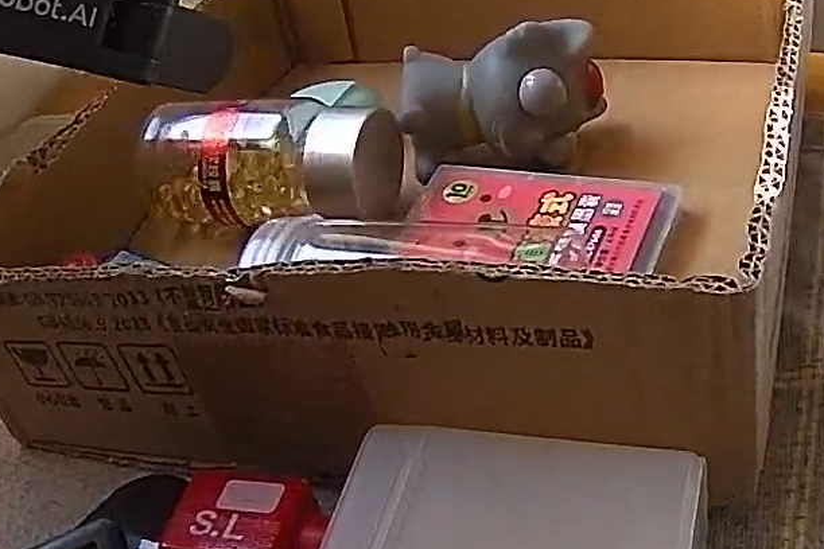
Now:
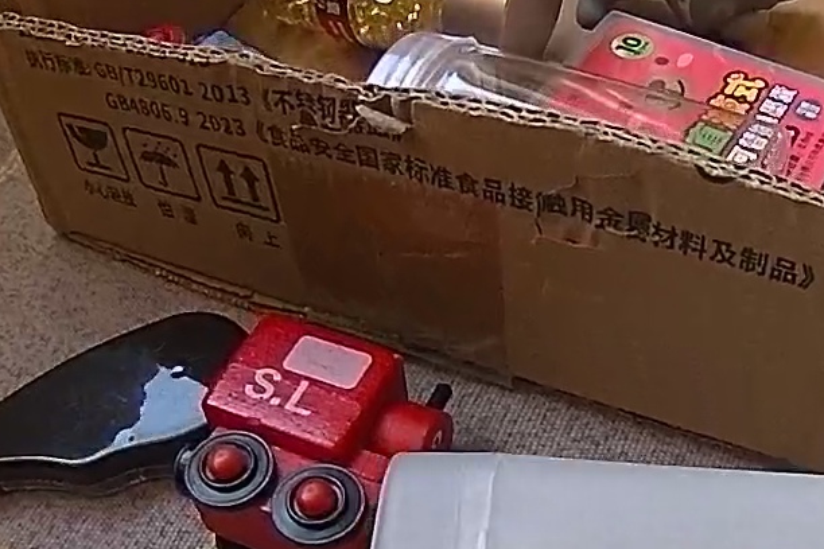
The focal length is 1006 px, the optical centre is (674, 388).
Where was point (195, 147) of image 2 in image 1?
[116, 347]
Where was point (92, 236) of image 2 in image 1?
[51, 440]
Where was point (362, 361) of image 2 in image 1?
[278, 490]
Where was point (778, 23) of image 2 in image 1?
[589, 140]
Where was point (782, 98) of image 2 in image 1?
[590, 204]
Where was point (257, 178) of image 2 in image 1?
[168, 361]
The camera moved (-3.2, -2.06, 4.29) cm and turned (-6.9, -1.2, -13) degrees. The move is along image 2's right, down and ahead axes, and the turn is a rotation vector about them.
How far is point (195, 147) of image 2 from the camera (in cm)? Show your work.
In image 1: (116, 347)
Lens distortion: too large to triangulate
Estimated depth ≈ 20.2 cm
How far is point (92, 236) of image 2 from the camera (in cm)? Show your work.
In image 1: (51, 440)
Lens distortion: too large to triangulate
Estimated depth ≈ 24.5 cm
